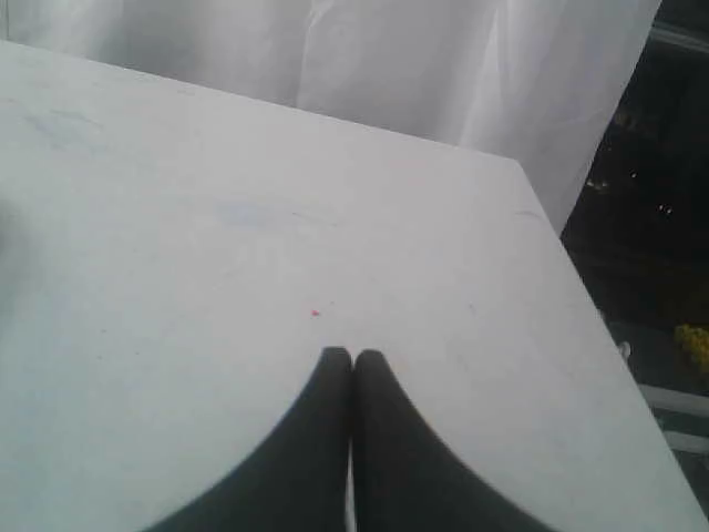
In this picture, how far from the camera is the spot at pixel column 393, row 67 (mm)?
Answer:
753
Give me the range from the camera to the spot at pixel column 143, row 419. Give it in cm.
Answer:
28.8
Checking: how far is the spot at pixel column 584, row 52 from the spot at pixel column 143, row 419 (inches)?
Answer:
27.1
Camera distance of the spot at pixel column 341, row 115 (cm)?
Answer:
79.0
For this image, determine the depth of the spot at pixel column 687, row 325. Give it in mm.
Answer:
1285
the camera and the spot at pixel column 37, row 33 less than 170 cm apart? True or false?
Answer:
true
